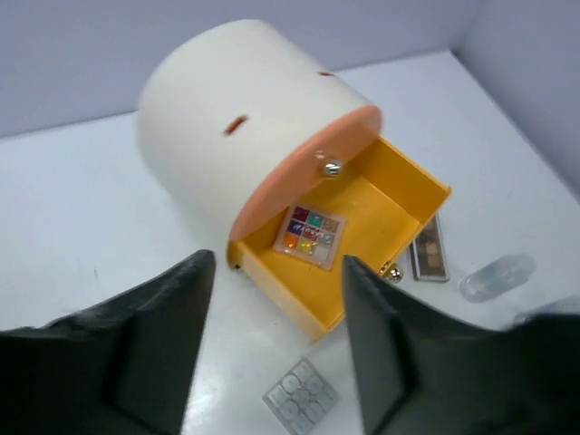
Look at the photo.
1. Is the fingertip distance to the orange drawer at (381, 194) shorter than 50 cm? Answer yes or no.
yes
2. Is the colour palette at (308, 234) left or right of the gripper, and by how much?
right 2.6 cm
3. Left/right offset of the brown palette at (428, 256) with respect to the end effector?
right 21.5 cm
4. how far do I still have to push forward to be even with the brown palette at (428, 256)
22.1 cm
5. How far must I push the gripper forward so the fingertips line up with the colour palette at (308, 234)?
17.2 cm
